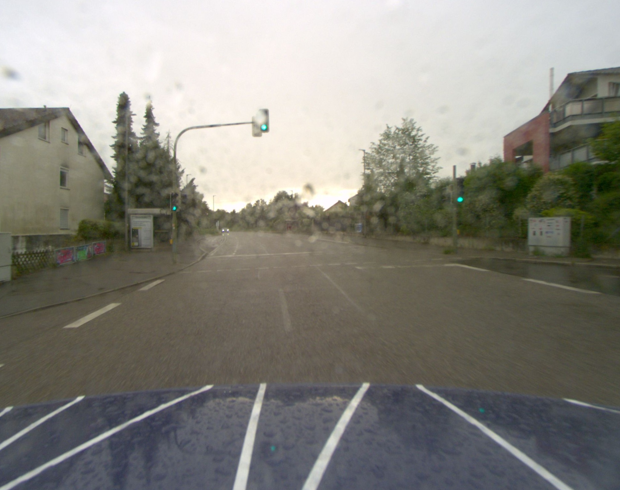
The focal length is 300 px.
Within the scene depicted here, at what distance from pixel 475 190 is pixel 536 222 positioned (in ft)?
16.1

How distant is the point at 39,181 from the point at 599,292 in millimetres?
26817

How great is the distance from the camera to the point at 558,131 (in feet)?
69.5

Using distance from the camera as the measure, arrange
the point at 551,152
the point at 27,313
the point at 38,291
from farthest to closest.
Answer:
1. the point at 551,152
2. the point at 38,291
3. the point at 27,313

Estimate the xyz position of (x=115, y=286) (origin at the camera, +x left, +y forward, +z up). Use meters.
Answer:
(5.85, 8.38, -1.24)

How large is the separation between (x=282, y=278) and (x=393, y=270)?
3780 millimetres

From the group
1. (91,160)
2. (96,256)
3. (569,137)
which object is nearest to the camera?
(96,256)

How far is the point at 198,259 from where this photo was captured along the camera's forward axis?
15.1 m

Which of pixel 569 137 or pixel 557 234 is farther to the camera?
pixel 569 137

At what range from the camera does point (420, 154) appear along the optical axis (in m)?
28.3

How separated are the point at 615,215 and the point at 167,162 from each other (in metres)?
25.3

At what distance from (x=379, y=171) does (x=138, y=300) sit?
28.5 meters

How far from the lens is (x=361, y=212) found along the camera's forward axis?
124 feet

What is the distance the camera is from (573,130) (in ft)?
69.1

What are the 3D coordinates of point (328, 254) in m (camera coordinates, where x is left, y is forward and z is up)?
(-0.76, 15.74, -0.48)

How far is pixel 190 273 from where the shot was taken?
11011mm

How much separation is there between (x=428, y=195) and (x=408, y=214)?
1.92m

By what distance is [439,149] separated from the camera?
27.4m

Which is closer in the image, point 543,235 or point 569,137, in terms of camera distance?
point 543,235

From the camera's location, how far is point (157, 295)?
7.52 metres

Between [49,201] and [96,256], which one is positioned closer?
[96,256]

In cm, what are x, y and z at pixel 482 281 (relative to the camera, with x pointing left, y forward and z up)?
(-444, 892, -94)

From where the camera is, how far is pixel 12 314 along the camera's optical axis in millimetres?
5687
